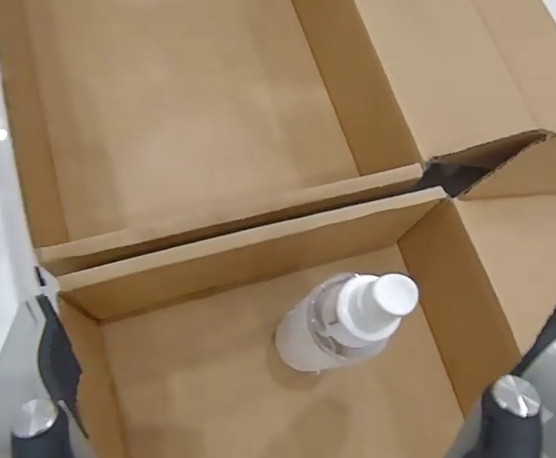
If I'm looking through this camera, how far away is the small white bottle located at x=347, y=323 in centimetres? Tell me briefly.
The small white bottle located at x=347, y=323 sits about 16.5 centimeters away.
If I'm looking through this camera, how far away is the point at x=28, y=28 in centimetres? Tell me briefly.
The point at x=28, y=28 sits about 32.9 centimeters away.
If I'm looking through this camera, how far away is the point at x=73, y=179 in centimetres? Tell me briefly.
The point at x=73, y=179 sits about 29.1 centimeters away.
